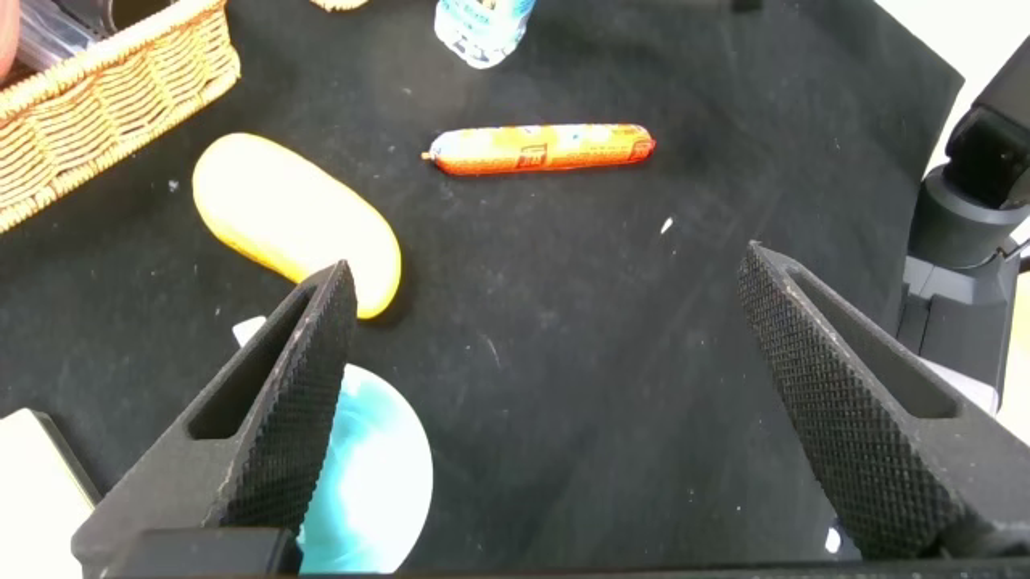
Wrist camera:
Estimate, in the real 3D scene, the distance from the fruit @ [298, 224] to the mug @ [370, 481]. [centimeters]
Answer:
12.9cm
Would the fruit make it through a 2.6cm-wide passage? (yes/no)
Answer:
no
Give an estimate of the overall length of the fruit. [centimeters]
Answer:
11.3cm
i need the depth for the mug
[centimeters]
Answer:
24.9cm
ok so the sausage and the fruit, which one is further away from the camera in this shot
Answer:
the sausage
